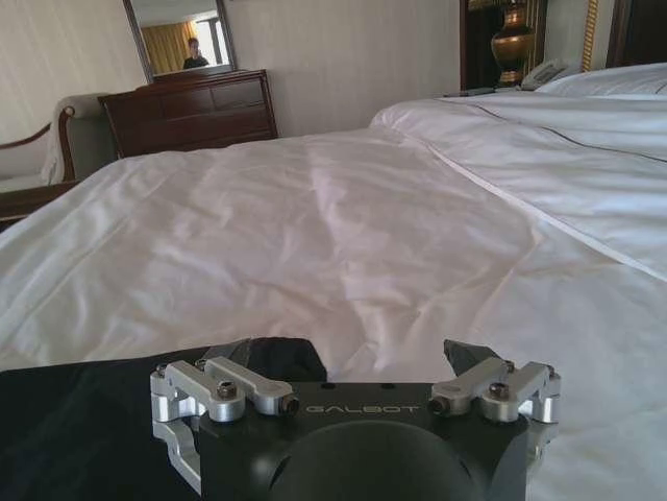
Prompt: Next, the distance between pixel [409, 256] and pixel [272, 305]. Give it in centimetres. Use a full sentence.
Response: Pixel [409, 256] and pixel [272, 305] are 18.5 centimetres apart.

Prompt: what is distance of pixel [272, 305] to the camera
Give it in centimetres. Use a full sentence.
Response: Pixel [272, 305] appears at a camera distance of 48.9 centimetres.

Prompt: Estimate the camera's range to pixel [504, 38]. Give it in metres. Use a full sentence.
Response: The depth of pixel [504, 38] is 2.120 metres.

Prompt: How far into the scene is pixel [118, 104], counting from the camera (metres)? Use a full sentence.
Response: Pixel [118, 104] lies at roughly 2.828 metres from the camera.

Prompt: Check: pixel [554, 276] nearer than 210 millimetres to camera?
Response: no

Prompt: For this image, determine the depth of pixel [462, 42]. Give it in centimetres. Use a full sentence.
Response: Seen from the camera, pixel [462, 42] lies at a depth of 323.1 centimetres.

